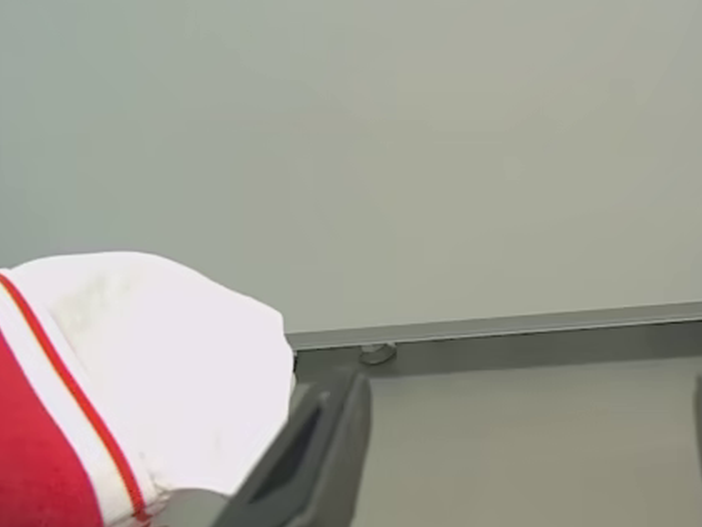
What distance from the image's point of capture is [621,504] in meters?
0.600

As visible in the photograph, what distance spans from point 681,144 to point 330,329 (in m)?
0.354

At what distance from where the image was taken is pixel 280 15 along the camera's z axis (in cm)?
60.5

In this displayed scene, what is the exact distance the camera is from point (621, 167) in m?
0.606

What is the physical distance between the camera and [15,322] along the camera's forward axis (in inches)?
10.63

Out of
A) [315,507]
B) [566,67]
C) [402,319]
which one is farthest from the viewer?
[402,319]

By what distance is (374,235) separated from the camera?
69.6 cm

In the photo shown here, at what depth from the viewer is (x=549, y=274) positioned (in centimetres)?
67.7

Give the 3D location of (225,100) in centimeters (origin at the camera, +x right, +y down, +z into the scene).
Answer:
(-9.0, -12.2, 65.5)

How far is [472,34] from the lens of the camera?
1.898 feet

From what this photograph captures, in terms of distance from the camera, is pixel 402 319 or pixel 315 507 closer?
pixel 315 507

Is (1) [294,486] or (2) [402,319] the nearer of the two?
(1) [294,486]

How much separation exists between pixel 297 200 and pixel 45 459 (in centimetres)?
46.2

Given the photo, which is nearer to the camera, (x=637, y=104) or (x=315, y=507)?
(x=315, y=507)

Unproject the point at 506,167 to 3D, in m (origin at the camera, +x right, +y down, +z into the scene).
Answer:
(0.121, -0.074, 0.629)

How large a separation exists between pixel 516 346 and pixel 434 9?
352mm

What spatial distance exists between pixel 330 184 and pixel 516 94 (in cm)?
16.9

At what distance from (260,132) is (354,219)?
0.326 feet

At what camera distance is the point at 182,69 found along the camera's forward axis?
25.56 inches

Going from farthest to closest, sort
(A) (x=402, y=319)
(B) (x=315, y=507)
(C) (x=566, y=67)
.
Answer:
(A) (x=402, y=319) > (C) (x=566, y=67) > (B) (x=315, y=507)

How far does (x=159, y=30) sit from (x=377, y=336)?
1.018ft

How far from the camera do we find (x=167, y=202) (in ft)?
2.372

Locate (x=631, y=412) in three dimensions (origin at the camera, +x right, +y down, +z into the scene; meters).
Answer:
(0.243, 0.130, 0.675)
